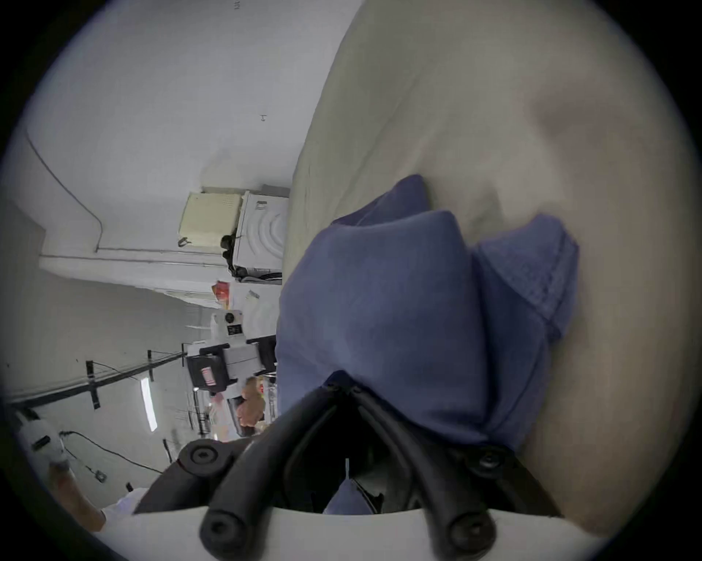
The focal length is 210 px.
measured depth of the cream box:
1.25 m.
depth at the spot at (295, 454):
0.05 m.
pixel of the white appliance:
(262, 236)
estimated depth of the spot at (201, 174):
1.14 m.
